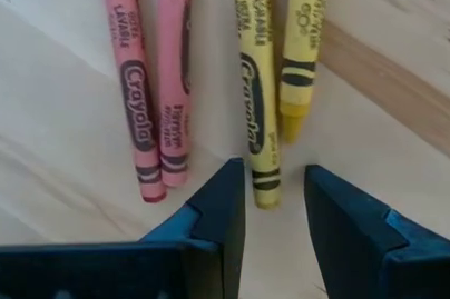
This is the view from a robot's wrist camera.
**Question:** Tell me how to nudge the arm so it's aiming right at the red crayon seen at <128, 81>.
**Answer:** 0.045 meters left, 0.028 meters up.

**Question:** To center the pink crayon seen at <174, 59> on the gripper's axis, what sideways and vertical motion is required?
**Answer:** 0.031 meters left, 0.035 meters up.

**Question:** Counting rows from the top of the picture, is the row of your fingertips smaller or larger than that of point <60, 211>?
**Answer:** Smaller.

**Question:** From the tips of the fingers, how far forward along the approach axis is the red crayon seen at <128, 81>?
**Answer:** 0.005 meters.

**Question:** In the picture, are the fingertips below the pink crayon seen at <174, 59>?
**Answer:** Yes.

